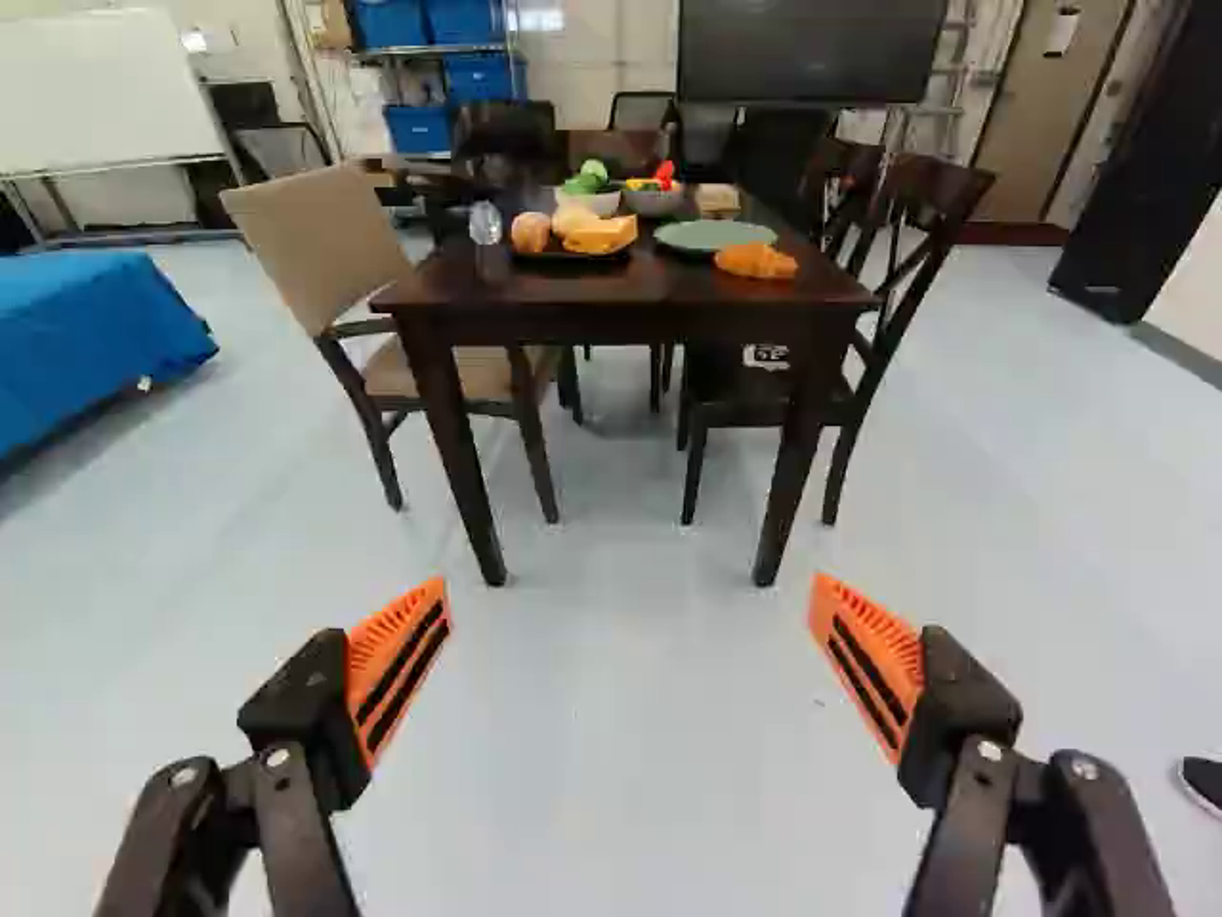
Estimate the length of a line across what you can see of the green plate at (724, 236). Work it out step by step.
True span ≈ 24.7 cm
Edge pixels: (655, 236), (776, 236)
Span in the image = 776 − 655 = 121 px
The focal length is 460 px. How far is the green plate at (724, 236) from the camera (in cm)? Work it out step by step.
Depth = focal length × true span ÷ span in the image = 460 × 24.7 ÷ 121 = 93.9 cm
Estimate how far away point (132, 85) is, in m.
3.293
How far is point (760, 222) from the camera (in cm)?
110.1
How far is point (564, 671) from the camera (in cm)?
97.9
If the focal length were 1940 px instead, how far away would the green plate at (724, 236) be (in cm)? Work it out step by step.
Depth = focal length × true span ÷ span in the image = 1940 × 24.7 ÷ 121 = 396.0 cm
